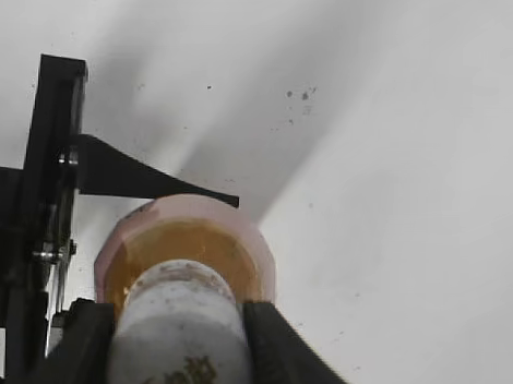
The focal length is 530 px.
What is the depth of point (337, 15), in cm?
32.3
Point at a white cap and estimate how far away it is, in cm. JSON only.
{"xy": [179, 359], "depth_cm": 10.0}
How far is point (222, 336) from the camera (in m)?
0.099
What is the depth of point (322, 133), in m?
0.333
